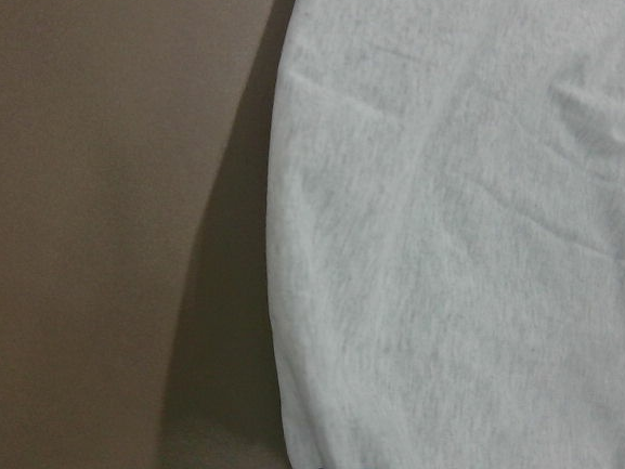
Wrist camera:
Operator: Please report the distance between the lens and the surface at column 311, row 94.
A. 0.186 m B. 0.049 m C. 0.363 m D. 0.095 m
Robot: A
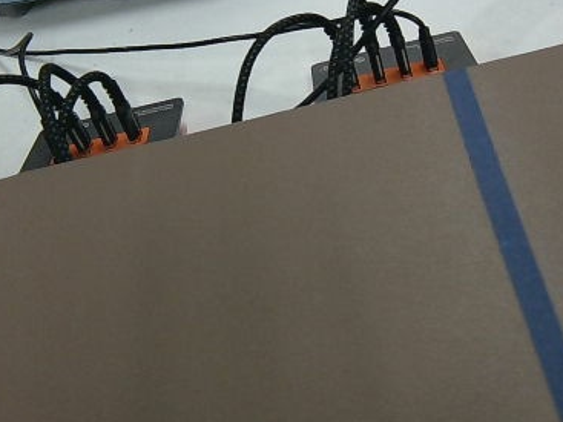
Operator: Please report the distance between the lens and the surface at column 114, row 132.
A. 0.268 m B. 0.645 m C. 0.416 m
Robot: C
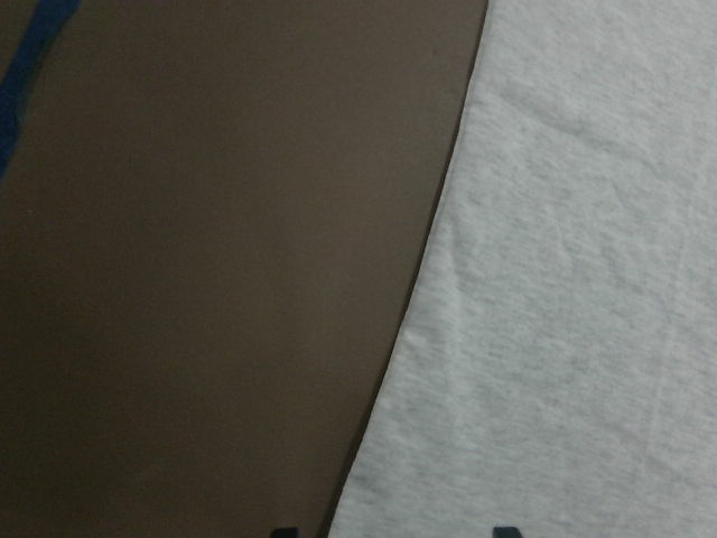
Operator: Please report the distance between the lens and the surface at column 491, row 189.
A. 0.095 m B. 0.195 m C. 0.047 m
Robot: B
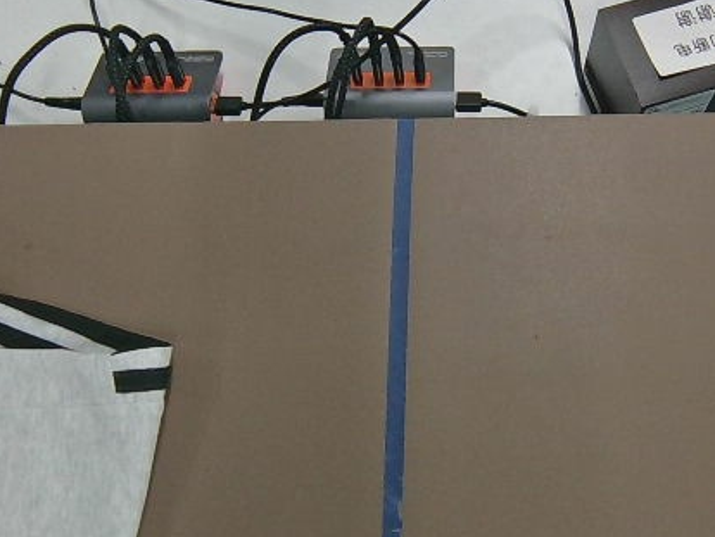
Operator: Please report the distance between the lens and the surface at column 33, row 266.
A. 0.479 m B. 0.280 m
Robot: A
